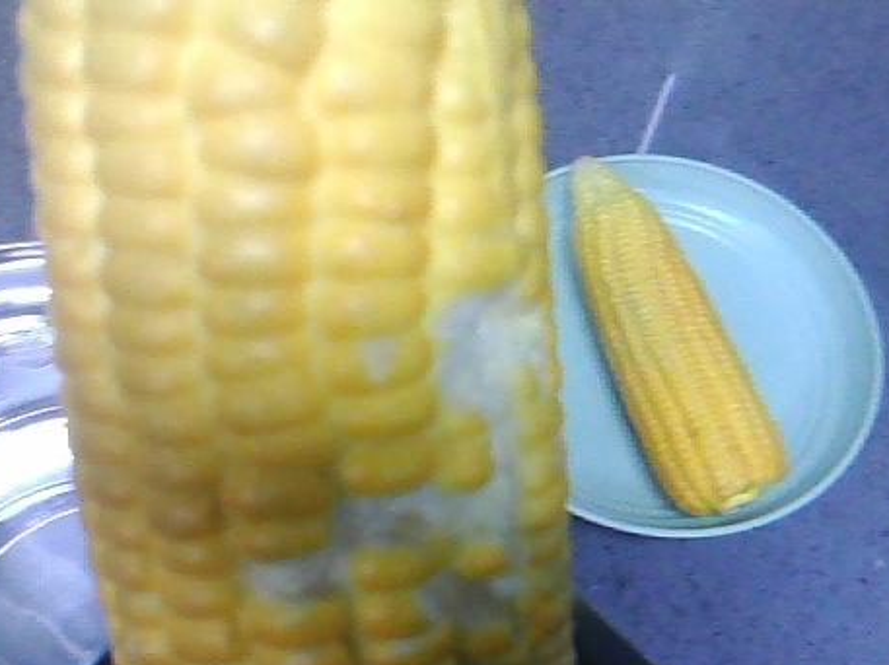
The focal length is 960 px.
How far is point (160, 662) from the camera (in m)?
0.09
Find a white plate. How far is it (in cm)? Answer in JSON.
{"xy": [788, 292], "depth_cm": 46.5}
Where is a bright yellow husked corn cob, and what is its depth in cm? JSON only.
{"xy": [290, 209], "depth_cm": 7.3}
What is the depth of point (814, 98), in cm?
52.9
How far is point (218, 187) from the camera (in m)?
0.07
